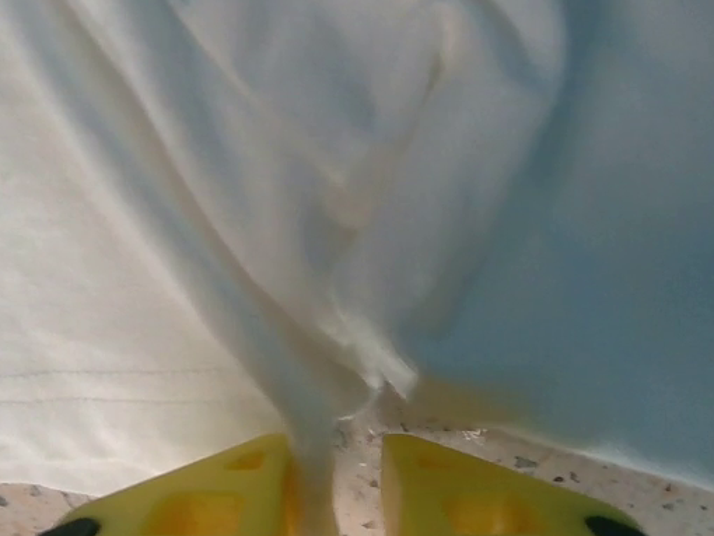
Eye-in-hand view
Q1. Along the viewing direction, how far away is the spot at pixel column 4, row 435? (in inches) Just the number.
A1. 4.3

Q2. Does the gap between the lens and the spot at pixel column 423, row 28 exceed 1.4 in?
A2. Yes

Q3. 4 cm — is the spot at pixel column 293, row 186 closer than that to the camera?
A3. No

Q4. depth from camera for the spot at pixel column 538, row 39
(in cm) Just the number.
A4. 7.6

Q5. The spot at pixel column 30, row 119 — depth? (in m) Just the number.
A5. 0.087

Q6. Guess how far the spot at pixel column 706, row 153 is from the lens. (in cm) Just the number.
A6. 7.9

